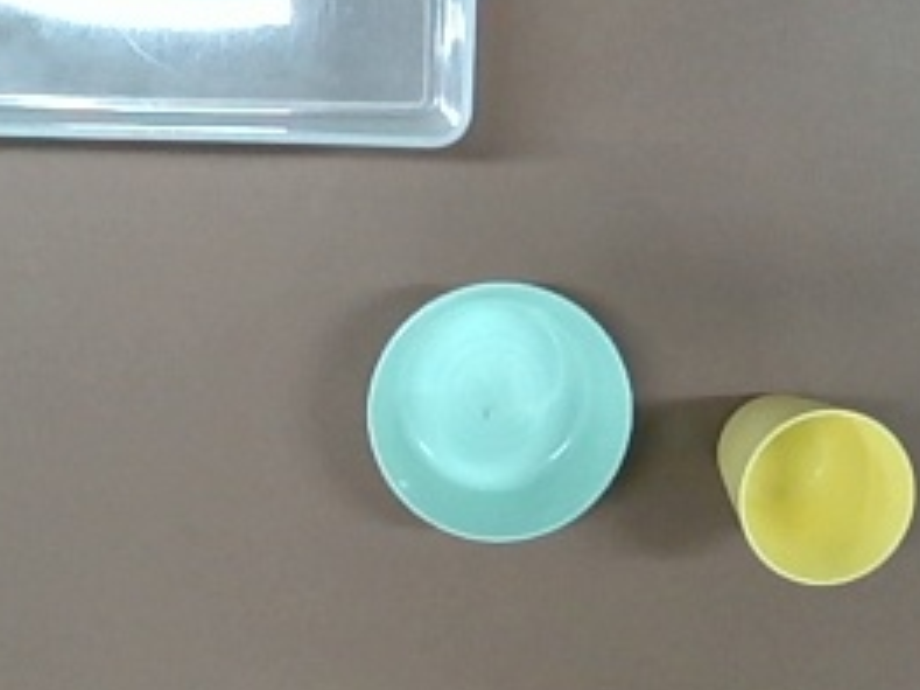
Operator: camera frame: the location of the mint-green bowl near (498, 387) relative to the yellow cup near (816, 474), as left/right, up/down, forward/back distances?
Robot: 5.8 inches to the left, then 1.5 inches up, then 1.1 inches forward
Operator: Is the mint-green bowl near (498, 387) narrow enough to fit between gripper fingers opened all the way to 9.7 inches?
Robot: yes
